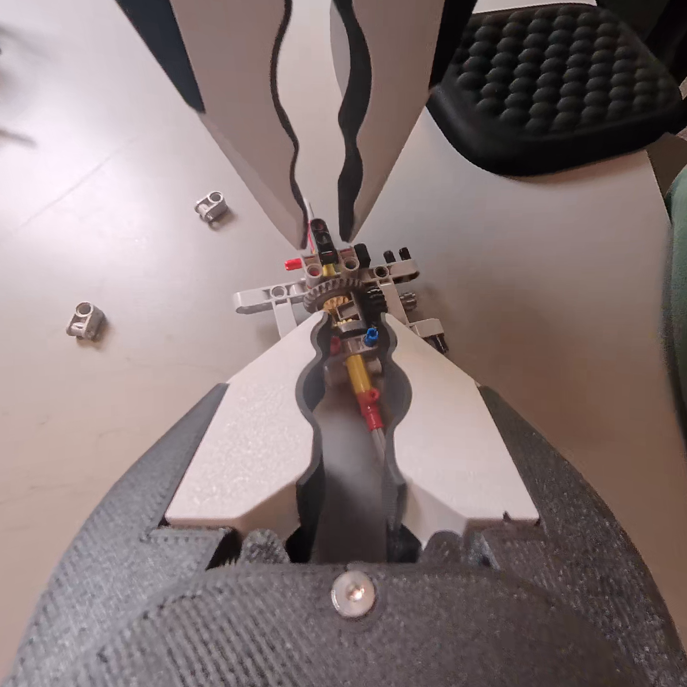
[INFO] the beige table at (69,408) camera distance (centimeters): 15
[INFO] point (290,32) depth from viewpoint (centimeters): 25
[INFO] which farther point (483,31) or point (104,515): point (483,31)
[INFO] which nearer point (100,170) or point (368,381): point (368,381)
[INFO] point (104,515) → the beige table at (69,408) length (centimeters): 11
